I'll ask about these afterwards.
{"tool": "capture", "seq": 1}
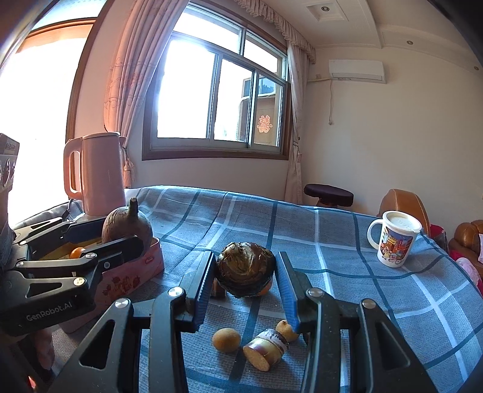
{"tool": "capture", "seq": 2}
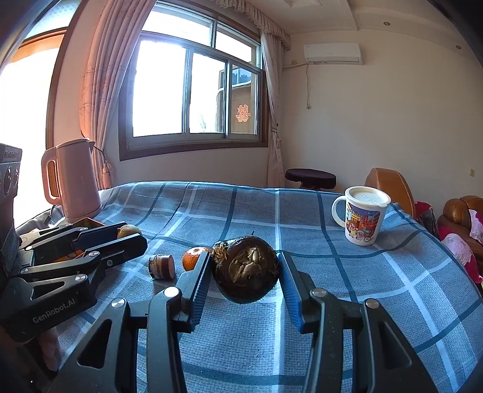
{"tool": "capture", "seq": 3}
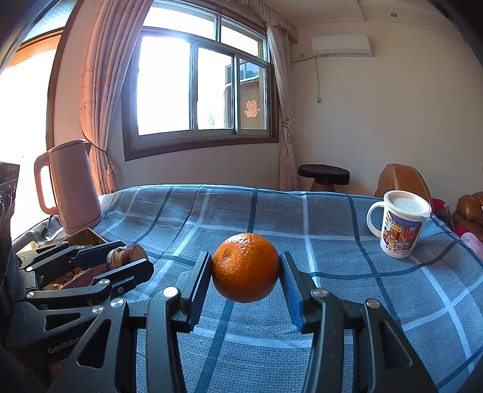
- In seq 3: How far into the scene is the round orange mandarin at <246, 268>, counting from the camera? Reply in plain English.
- The range from the camera to the round orange mandarin at <246, 268> is 10 cm.
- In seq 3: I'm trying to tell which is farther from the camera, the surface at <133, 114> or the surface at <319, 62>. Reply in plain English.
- Of the surface at <133, 114> and the surface at <319, 62>, the one sitting further away is the surface at <319, 62>.
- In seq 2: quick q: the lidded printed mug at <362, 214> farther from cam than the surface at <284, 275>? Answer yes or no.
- Yes
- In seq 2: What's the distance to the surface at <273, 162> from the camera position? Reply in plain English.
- In camera coordinates, the surface at <273, 162> has a depth of 240 cm.
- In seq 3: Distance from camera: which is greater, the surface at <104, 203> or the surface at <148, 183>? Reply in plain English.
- From the camera's viewpoint, the farther of the surface at <104, 203> and the surface at <148, 183> is the surface at <148, 183>.
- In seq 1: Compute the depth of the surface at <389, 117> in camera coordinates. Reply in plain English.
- The range from the camera to the surface at <389, 117> is 155 cm.
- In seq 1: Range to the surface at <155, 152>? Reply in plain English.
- Along the camera's viewing axis, the surface at <155, 152> is 114 cm out.
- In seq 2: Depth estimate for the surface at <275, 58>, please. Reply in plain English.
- The distance between the lens and the surface at <275, 58> is 181 cm.
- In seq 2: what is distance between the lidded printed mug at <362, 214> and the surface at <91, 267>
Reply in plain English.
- The estimated distance from the surface at <91, 267> to the lidded printed mug at <362, 214> is 37 cm.
